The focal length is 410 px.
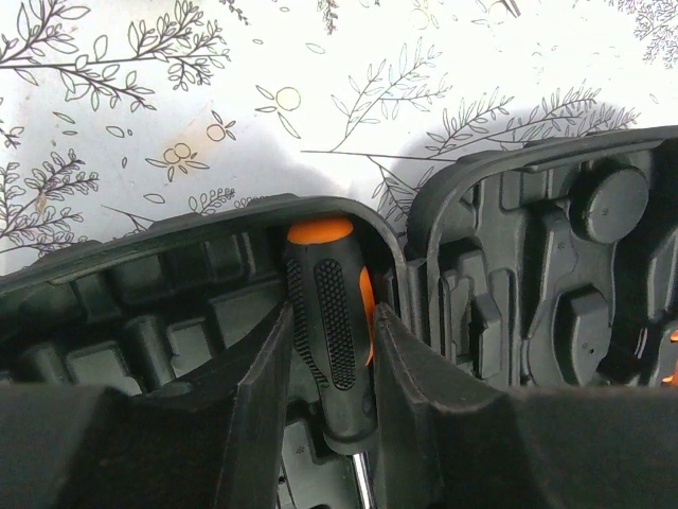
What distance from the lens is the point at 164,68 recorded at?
12.7 cm

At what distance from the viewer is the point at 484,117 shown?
6.61 inches

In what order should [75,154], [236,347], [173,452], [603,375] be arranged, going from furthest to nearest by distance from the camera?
[603,375], [75,154], [236,347], [173,452]

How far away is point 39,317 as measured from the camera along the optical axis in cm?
12.4

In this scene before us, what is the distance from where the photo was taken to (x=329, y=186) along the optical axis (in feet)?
0.52

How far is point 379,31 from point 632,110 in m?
0.13

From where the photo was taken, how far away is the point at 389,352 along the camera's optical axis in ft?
0.33

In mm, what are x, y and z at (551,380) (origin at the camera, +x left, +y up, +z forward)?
(-115, -65, 223)

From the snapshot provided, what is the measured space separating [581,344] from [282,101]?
0.602 ft

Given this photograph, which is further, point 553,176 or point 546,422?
point 553,176

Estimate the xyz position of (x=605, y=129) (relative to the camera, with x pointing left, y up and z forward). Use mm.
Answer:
(-124, 61, 190)

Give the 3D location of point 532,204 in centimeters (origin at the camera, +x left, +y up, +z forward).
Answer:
(-8.2, 2.4, 17.6)

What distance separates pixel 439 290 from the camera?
0.503ft

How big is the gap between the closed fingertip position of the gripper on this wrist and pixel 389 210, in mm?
49

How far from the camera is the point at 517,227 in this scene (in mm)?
176

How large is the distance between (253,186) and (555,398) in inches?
5.14

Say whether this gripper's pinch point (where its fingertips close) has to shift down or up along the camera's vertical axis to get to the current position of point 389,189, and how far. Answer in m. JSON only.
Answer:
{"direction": "up", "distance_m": 0.047}

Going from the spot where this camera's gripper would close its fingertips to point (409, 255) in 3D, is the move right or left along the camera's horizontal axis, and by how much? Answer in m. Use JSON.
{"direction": "right", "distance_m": 0.030}

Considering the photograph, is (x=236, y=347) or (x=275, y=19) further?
(x=275, y=19)

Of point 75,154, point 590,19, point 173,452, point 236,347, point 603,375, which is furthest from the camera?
point 603,375

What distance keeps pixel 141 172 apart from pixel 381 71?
9.1 cm

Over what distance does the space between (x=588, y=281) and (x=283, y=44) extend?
0.18m

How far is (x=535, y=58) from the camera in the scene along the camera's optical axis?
166 millimetres

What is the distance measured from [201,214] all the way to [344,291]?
0.177 feet

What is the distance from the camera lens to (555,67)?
17.1 cm

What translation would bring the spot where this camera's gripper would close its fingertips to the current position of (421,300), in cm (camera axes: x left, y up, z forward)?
(-3.3, 0.4, 0.1)

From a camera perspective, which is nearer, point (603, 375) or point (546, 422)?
point (546, 422)
